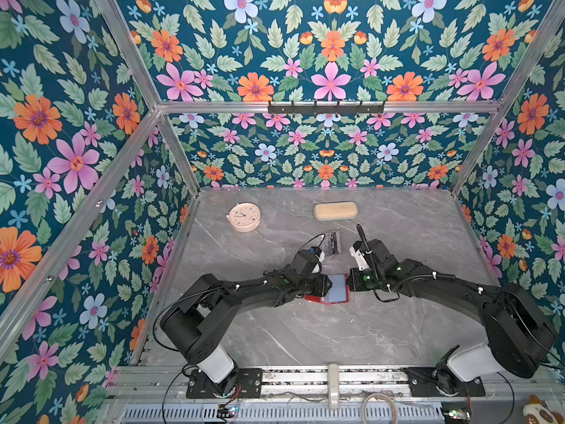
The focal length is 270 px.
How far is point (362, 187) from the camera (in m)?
1.267
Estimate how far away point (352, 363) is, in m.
0.795
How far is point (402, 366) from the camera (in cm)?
78.9
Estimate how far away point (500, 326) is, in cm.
43.7
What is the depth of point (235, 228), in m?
1.089
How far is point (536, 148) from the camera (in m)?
0.827
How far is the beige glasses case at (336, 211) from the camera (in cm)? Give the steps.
Endpoints: (313, 211), (358, 211)
Real size ≈ 18.0 cm
Apparent size = 358 - 313 = 45 px
Depth = focal length · real size / apparent size = 270 · 18.0 / 45 = 108.0 cm
